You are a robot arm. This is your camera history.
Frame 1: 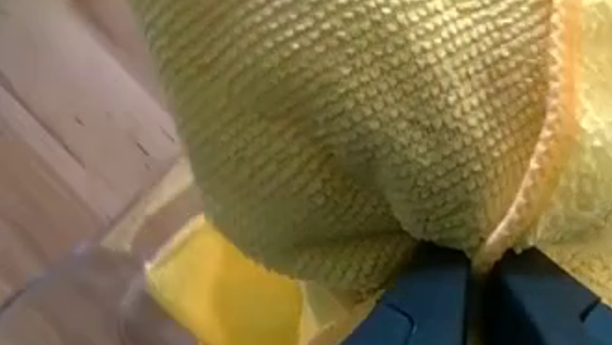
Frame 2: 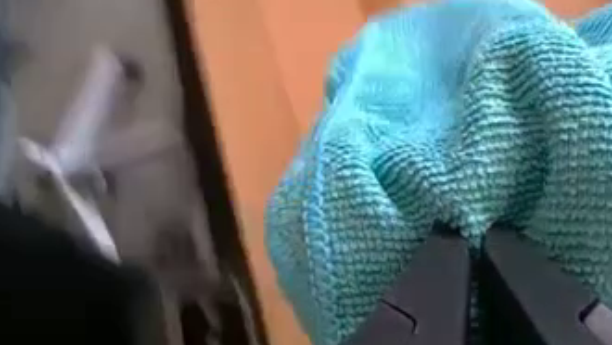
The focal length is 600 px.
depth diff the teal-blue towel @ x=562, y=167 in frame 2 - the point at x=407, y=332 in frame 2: 0.027 meters
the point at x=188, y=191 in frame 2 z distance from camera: 0.357 meters
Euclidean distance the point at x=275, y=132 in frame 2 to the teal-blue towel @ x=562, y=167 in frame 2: 0.257 meters
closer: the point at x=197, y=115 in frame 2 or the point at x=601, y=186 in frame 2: the point at x=601, y=186 in frame 2
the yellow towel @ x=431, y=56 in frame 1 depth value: 0.084 meters
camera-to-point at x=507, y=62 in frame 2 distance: 0.102 meters
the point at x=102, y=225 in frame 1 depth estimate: 0.313 meters
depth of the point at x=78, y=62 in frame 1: 0.322 meters
